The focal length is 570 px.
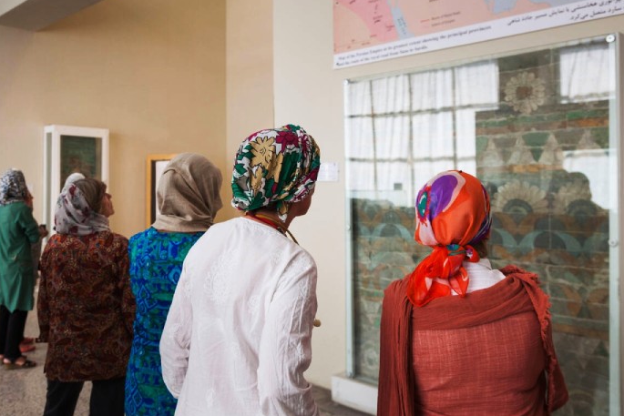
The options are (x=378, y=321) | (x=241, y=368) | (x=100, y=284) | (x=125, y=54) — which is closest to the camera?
(x=241, y=368)

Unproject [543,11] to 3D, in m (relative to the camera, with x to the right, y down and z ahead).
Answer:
(1.07, -0.91, 2.66)

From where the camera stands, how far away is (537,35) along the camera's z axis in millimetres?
2698

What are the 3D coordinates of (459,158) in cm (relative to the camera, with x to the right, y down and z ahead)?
(77, -26, 299)

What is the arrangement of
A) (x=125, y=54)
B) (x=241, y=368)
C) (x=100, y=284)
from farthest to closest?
(x=125, y=54)
(x=100, y=284)
(x=241, y=368)

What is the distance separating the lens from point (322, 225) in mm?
3675

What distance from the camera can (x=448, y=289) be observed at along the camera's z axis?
150 centimetres

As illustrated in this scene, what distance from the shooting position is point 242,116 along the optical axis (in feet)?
35.9

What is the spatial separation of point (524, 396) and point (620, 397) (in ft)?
4.12

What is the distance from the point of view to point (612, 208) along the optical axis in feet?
8.11

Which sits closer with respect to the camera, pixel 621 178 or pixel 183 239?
pixel 183 239

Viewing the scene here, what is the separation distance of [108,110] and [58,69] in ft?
3.21

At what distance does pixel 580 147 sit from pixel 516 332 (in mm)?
1414

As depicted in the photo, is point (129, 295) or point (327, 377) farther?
point (327, 377)

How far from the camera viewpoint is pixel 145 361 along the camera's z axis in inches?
77.4

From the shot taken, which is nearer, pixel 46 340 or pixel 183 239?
pixel 183 239

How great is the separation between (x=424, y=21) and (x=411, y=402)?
87.7 inches

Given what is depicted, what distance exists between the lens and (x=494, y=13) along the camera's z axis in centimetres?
282

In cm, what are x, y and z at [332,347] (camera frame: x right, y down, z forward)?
(13, 89, 365)

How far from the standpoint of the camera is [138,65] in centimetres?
984

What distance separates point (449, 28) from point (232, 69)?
339 inches

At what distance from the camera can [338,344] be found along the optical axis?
11.8 ft

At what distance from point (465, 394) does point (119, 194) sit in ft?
29.0
